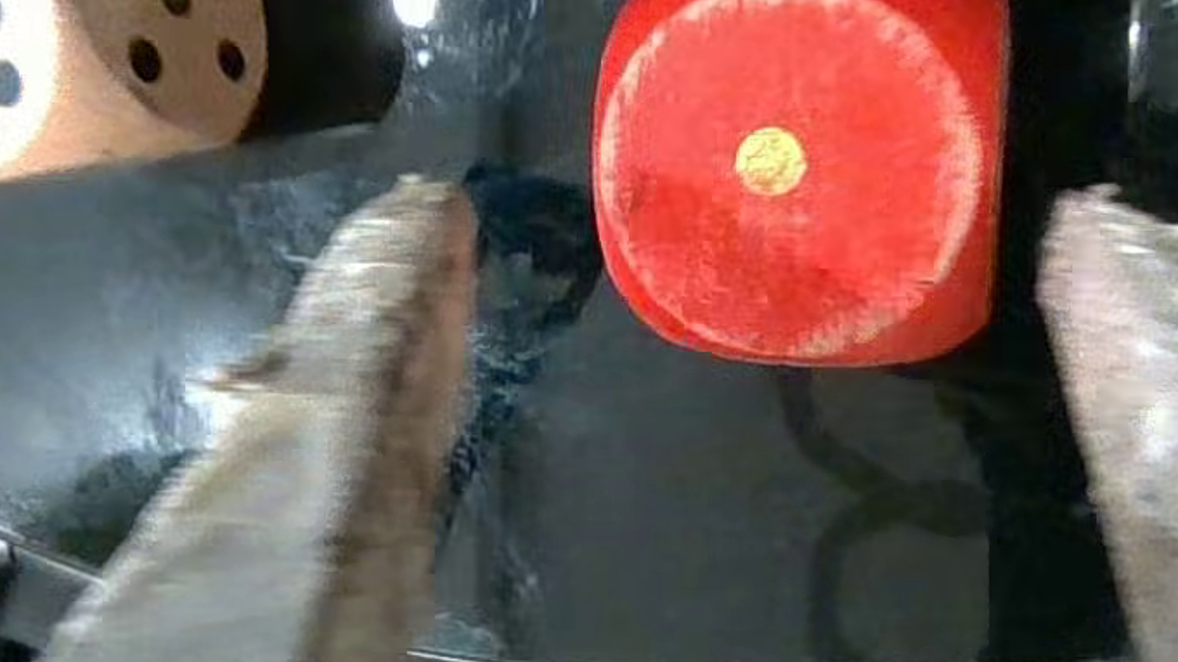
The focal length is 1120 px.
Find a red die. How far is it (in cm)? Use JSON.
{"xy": [799, 97], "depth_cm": 13.3}
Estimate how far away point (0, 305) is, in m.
0.246
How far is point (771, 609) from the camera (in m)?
0.203
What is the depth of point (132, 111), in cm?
17.6
